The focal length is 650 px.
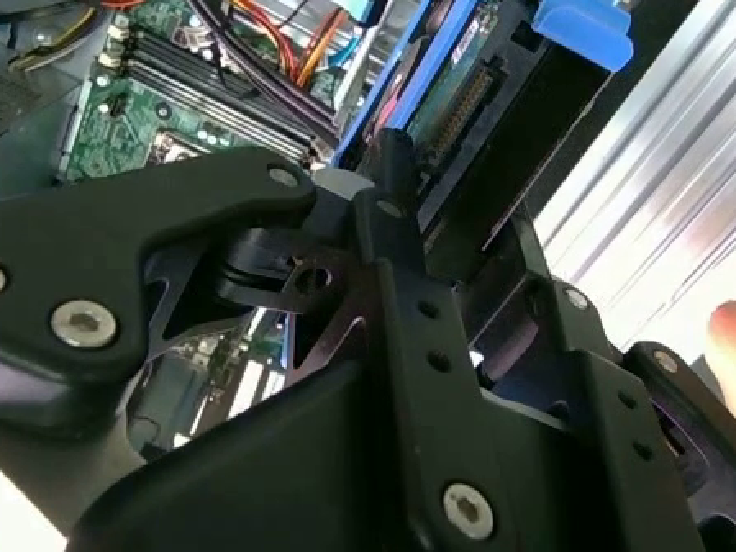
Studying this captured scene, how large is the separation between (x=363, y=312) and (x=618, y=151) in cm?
40.6

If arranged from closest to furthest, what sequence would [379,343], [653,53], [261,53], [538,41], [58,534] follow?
[58,534]
[379,343]
[538,41]
[653,53]
[261,53]

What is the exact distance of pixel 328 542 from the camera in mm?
65

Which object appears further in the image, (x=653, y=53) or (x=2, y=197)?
(x=2, y=197)

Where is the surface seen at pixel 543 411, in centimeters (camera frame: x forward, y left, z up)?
(10.7, -2.9, -2.2)

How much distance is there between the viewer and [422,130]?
0.146 metres

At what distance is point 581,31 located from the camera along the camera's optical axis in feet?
0.374

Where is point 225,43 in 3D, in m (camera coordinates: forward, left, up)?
(0.351, 0.078, 0.128)

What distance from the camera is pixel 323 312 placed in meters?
0.116

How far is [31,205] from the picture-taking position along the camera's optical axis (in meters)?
0.081

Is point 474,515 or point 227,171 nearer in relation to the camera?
point 474,515

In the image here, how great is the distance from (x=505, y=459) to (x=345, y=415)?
2.2 centimetres

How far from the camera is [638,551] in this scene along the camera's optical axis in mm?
70

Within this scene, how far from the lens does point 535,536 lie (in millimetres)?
75

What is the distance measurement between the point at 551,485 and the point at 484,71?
3.22 inches

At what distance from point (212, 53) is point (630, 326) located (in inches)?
15.10

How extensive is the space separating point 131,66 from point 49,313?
0.398 metres

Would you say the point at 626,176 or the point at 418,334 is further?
the point at 626,176

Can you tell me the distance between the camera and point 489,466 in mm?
72

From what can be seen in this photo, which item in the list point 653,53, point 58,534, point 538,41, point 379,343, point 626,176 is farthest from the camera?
point 626,176

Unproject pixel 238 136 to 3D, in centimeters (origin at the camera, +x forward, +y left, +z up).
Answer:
(44.7, 8.9, 9.7)

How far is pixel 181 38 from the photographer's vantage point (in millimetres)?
406

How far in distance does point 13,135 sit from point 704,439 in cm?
39.6
